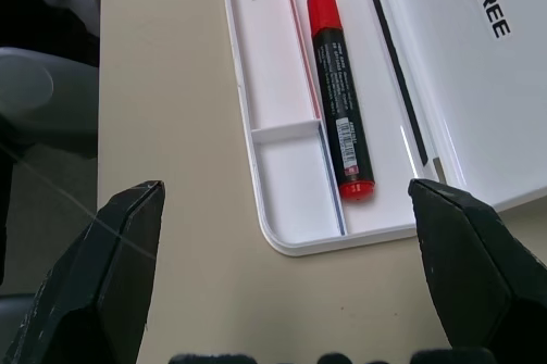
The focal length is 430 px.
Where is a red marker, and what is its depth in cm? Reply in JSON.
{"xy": [340, 90], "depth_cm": 22.0}
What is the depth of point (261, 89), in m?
0.24
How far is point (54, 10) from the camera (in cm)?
92.3
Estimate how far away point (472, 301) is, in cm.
8.8
